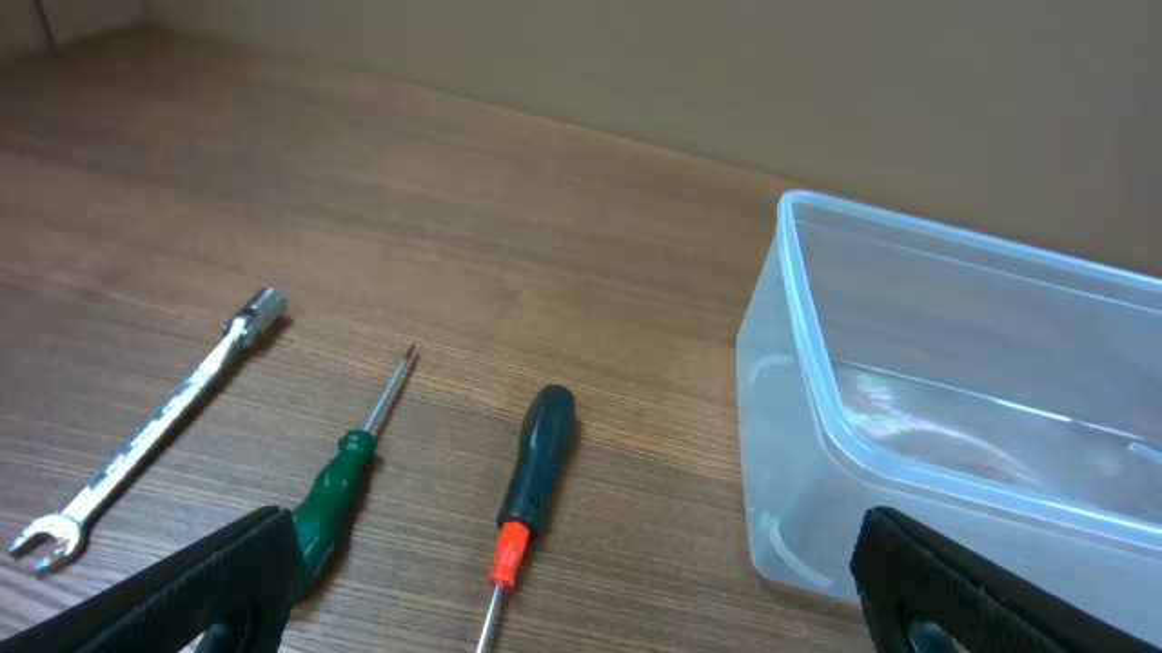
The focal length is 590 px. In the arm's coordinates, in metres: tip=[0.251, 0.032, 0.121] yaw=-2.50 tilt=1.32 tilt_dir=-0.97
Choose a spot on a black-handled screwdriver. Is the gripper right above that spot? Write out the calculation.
Black-handled screwdriver: at (551, 419)
Where the gripper would land: below the image
Gap right in the image ≈ 0.009 m
Gap up in the image ≈ 0.126 m
Image right, in the arm's axes = (cos(yaw), sin(yaw)) = (cos(-2.50), sin(-2.50)) = (-0.801, -0.598)
Image up, in the arm's axes = (-sin(yaw), cos(yaw)) = (0.598, -0.801)
Move = gap right × image right + gap up × image up = 0.009 × (-0.801, -0.598) + 0.126 × (0.598, -0.801) = (0.068, -0.106) m
Target = tip + move = (0.251, 0.032) + (0.068, -0.106) = (0.319, -0.074) m
Distance to move = √(0.068² + (-0.106)²) = 0.126 m
Lined up (within 0.02 m)? 0.126 ≥ 0.02, so no
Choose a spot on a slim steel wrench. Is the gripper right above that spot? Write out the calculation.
Slim steel wrench: at (62, 526)
Where the gripper would land: below the image
Gap right in the image ≈ -0.160 m
Gap up in the image ≈ 0.058 m
Image right, in the arm's axes = (cos(yaw), sin(yaw)) = (cos(-2.50), sin(-2.50)) = (-0.801, -0.598)
Image up, in the arm's axes = (-sin(yaw), cos(yaw)) = (0.598, -0.801)
Move = gap right × image right + gap up × image up = -0.160 × (-0.801, -0.598) + 0.058 × (0.598, -0.801) = (0.163, 0.049) m
Target = tip + move = (0.251, 0.032) + (0.163, 0.049) = (0.414, 0.081) m
Distance to move = √(0.163² + 0.049²) = 0.170 m
Lined up (within 0.02 m)? 0.170 ≥ 0.02, so no
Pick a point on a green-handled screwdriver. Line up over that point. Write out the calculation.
Green-handled screwdriver: at (324, 508)
Where the gripper would land: below the image
Gap right in the image ≈ -0.074 m
Gap up in the image ≈ 0.071 m
Image right, in the arm's axes = (cos(yaw), sin(yaw)) = (cos(-2.50), sin(-2.50)) = (-0.801, -0.598)
Image up, in the arm's axes = (-sin(yaw), cos(yaw)) = (0.598, -0.801)
Move = gap right × image right + gap up × image up = -0.074 × (-0.801, -0.598) + 0.071 × (0.598, -0.801) = (0.102, -0.013) m
Target = tip + move = (0.251, 0.032) + (0.102, -0.013) = (0.353, 0.019) m
Distance to move = √(0.102² + (-0.013)²) = 0.103 m
Already lined up (within 0.02 m)? 0.103 ≥ 0.02, so no
